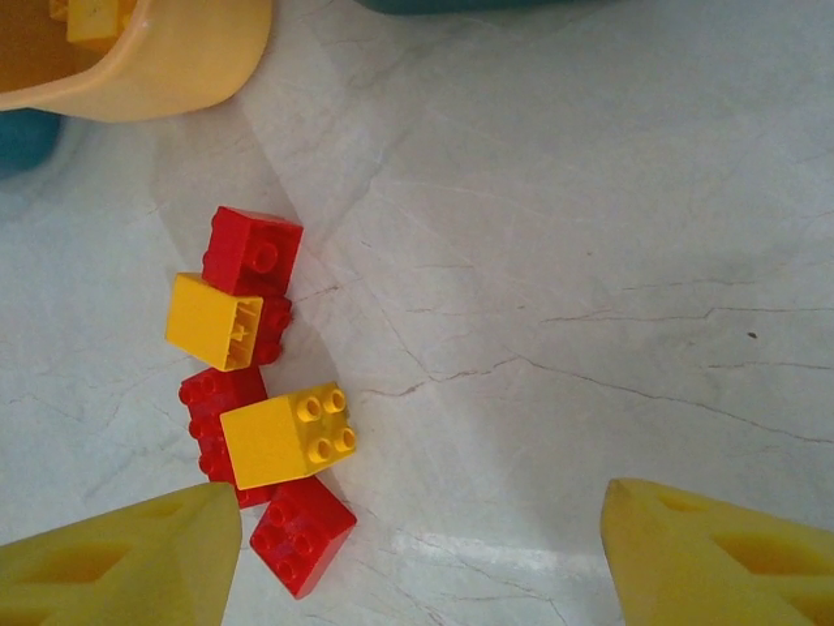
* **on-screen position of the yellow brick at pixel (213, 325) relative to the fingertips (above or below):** above
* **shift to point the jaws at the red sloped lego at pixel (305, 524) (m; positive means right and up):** (-0.04, -0.10)
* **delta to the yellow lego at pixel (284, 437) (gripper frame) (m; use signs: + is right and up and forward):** (-0.05, -0.05, 0.08)
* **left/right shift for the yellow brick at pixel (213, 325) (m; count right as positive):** -0.08
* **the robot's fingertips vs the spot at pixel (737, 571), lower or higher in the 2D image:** higher
